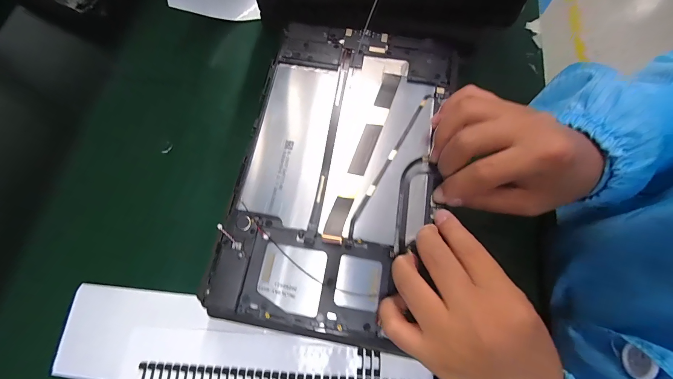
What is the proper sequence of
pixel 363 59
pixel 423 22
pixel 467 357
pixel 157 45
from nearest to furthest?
pixel 467 357
pixel 363 59
pixel 423 22
pixel 157 45

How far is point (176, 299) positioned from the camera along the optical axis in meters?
0.27

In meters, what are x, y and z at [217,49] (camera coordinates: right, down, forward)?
(-0.140, -0.165, 0.357)

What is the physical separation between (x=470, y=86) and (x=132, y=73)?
1.172ft

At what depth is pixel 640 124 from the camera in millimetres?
184

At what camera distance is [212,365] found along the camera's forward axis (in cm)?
25.5

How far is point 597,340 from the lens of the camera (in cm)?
19.1

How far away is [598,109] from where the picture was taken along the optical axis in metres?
0.20

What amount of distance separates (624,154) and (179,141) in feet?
1.25

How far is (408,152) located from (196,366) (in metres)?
0.25

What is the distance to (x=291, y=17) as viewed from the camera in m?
0.30

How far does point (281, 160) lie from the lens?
229 millimetres

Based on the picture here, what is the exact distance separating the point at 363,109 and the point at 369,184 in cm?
6.6

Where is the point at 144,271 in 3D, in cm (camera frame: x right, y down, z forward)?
(-18.1, 7.8, 28.5)

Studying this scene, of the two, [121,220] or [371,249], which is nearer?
[371,249]

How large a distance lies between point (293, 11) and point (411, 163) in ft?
0.63

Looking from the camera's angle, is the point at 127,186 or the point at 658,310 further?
the point at 127,186

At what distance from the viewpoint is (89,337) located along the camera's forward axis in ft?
0.86

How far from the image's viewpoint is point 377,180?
0.22 meters

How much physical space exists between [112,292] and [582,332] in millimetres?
377

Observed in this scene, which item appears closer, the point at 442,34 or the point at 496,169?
the point at 496,169

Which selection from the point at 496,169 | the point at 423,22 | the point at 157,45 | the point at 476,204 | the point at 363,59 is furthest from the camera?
the point at 157,45

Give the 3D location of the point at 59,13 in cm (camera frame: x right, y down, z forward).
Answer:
(-35.2, -22.4, 38.7)
